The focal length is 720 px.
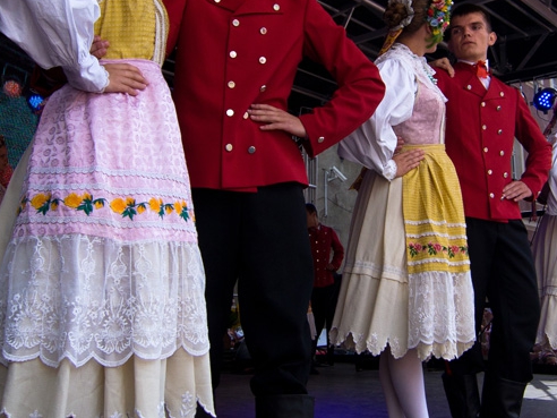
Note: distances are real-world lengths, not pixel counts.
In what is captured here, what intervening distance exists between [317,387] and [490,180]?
154 inches

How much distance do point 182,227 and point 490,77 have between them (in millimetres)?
2110

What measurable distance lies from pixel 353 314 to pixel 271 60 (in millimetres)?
1085

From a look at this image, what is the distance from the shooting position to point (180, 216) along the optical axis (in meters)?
1.76

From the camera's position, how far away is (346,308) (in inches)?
111

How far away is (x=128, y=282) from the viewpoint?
5.40ft

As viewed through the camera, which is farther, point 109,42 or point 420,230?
point 420,230

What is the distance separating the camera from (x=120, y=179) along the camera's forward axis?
5.58ft

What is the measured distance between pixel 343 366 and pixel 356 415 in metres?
4.83

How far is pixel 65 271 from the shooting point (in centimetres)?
162

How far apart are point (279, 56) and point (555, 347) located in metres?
2.45

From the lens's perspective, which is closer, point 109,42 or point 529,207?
point 109,42

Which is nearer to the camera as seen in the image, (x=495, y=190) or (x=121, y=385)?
(x=121, y=385)

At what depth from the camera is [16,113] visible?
8.13 m

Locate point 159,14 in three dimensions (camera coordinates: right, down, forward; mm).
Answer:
(-318, -525, 1970)

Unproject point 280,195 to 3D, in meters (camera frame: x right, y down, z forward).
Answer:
(0.01, -0.04, 2.12)

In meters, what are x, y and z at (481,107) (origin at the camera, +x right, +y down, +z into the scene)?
(0.93, -0.46, 3.21)

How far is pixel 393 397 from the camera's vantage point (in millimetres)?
2846

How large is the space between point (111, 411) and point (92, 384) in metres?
0.07

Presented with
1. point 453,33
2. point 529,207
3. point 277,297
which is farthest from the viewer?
point 529,207

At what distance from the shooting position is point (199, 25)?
2197 millimetres

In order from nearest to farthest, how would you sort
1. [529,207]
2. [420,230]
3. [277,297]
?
1. [277,297]
2. [420,230]
3. [529,207]

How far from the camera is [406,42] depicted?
10.2 feet
